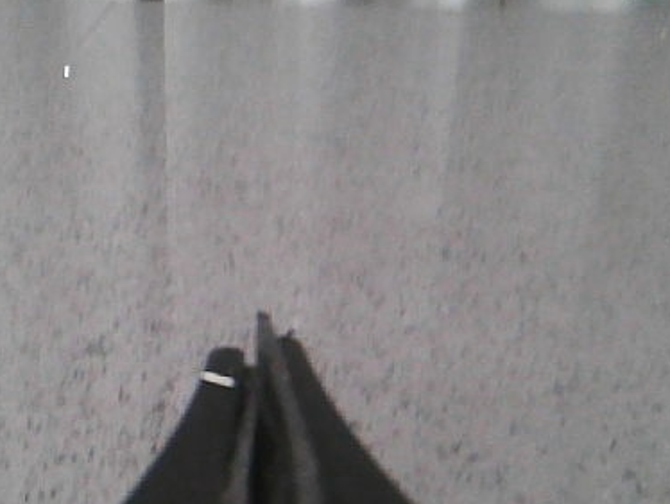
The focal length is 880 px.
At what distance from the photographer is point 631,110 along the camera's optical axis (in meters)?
0.52

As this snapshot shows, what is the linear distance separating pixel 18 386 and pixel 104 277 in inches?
2.60

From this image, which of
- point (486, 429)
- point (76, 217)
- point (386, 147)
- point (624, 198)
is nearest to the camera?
point (486, 429)

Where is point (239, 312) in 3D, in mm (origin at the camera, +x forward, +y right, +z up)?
(305, -33, -21)

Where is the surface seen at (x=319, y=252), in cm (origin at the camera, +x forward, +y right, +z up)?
(34.6, -0.6, 0.0)

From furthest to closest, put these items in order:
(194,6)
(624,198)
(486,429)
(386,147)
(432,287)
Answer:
(194,6) > (386,147) > (624,198) > (432,287) > (486,429)

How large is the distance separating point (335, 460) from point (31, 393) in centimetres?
19.6

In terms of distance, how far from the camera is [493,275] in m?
0.34

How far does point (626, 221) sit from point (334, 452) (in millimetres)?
326

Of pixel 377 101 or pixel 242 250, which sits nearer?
pixel 242 250

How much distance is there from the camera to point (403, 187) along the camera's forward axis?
405mm

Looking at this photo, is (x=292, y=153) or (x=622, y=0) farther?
(x=622, y=0)

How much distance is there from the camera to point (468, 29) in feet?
2.20

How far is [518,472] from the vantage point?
249 millimetres

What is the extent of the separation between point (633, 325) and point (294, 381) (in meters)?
0.24

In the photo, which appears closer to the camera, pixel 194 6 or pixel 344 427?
pixel 344 427

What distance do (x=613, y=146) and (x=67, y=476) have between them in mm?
336

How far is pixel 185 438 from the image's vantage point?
8.9 cm

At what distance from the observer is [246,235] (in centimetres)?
35.4

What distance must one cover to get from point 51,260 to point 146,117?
159 mm

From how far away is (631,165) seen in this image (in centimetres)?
44.4

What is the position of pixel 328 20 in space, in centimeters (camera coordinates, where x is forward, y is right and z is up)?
(67.3, -0.4, 17.9)

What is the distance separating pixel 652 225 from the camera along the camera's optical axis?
387mm
